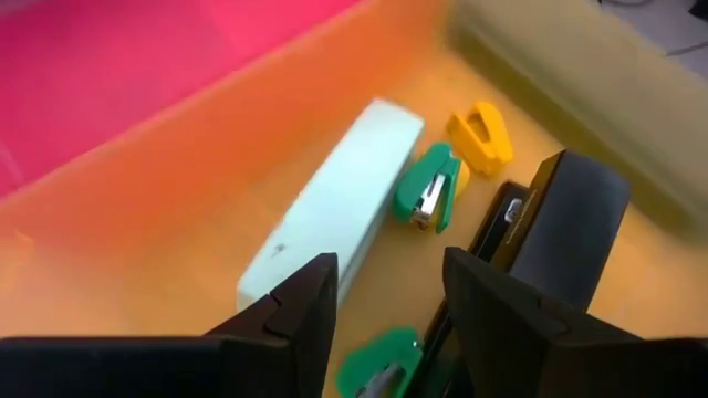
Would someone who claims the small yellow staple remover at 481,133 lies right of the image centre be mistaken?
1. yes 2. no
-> 2. no
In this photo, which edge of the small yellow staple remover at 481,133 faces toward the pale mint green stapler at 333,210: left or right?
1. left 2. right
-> 1. left
